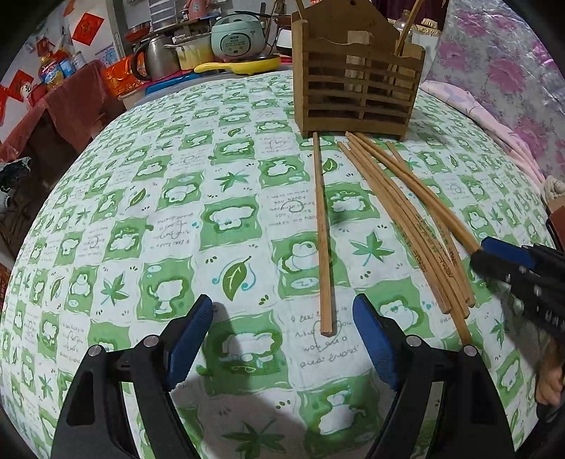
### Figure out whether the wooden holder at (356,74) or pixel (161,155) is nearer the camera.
The wooden holder at (356,74).

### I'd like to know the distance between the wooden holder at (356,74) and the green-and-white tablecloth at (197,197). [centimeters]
Roughly 20.1 cm.

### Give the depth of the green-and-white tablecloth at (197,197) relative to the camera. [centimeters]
Roughly 17.0 cm.

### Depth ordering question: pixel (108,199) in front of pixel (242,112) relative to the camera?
Yes.

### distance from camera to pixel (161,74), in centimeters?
Roughly 61.0 cm.

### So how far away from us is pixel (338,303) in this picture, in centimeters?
Roughly 11.9 cm.

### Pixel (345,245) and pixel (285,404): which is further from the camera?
Pixel (345,245).

